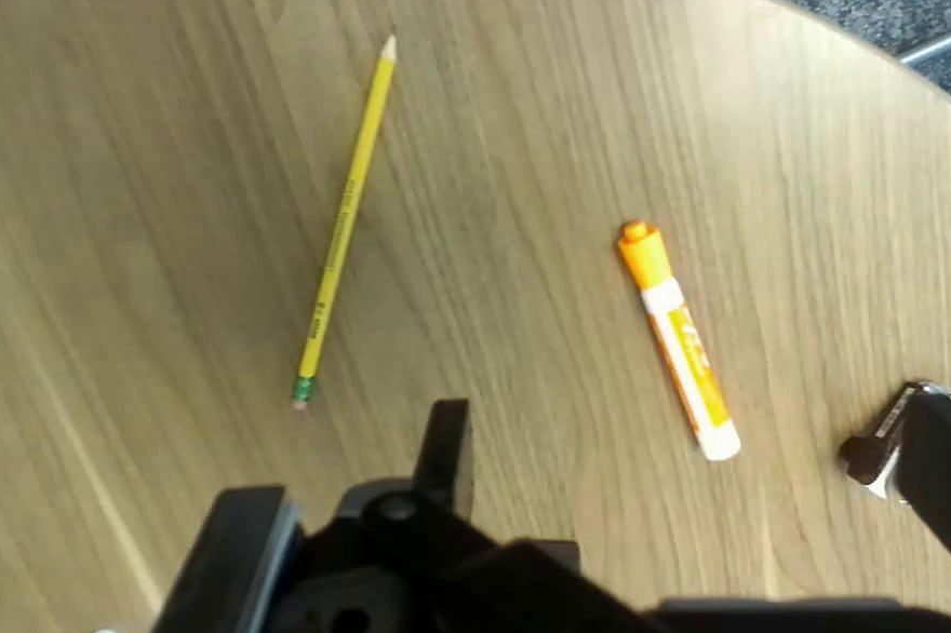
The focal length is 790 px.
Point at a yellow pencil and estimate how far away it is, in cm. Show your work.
Pixel: (344, 224)
Edges: (297, 408), (393, 34)
Apparent size = sqrt((393 - 297)^2 + (408 - 34)^2) = 386 px
True size: about 18.8 cm
Distance = focal length * true size / apparent size = 790 * 18.8 / 386 = 38.5 cm
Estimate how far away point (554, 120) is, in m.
0.35
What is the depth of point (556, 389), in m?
0.40
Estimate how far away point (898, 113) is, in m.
0.33
